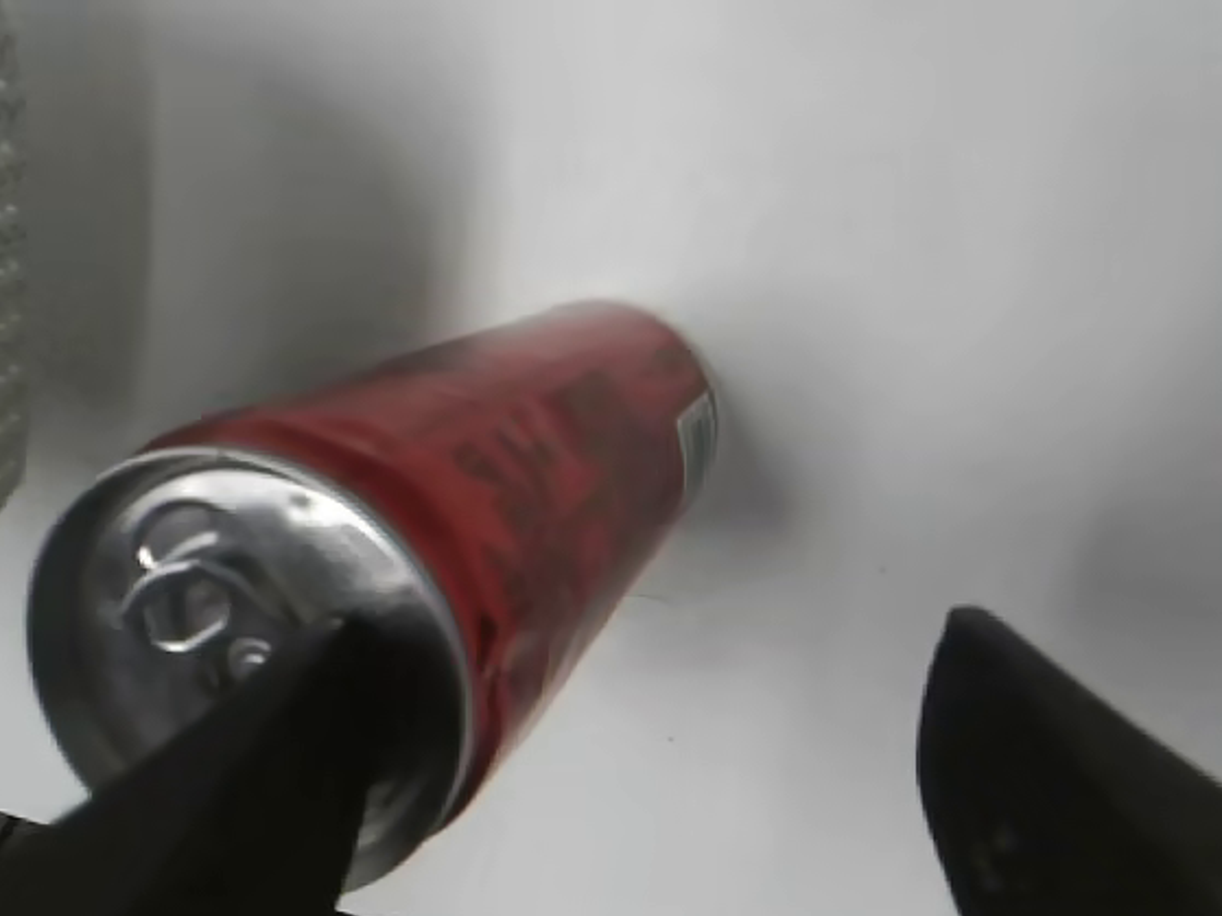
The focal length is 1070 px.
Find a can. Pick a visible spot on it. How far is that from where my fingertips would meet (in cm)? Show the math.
Where the fingertips would meet: at (650, 709), depth ≈ 12.1 cm
Can: at (473, 492), depth ≈ 12.5 cm
Ahead = object depth - fingertip depth = 12.5 - 12.1 = 0.4 cm
Right of the fingertips ≈ -2.1 cm
Down from the fingertips ≈ -2.5 cm
Straight-line distance = sqrt(ahead^2 + right^2 + down^2) = sqrt(0.4^2 + (-2.1)^2 + (-2.5)^2) = 3.3 cm
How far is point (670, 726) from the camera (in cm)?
26.7
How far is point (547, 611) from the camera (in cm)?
13.0
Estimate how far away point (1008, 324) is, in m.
0.225
